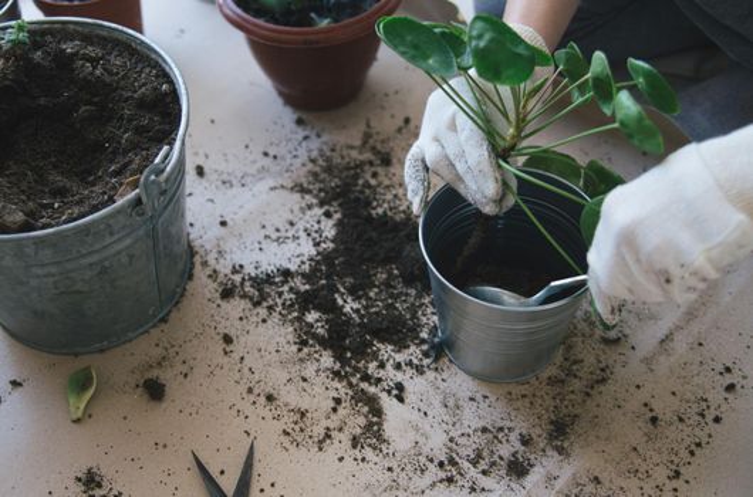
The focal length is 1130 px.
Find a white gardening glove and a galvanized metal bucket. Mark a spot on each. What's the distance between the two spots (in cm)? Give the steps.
White gardening glove: at (462, 146), depth ~ 83.3 cm
Galvanized metal bucket: at (520, 247), depth ~ 95.4 cm
Offset across the image ~ 9.5 cm
Depth offset = 95.4 - 83.3 = 12.1 cm
Distance = sqrt(offset across the image**2 + depth offset**2) = sqrt(9.5**2 + 12.1**2) = 15.4 cm
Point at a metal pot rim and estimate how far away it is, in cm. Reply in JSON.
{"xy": [478, 300], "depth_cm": 83.9}
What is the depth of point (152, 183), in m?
0.834
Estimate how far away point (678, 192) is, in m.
0.730
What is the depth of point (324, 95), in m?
1.126
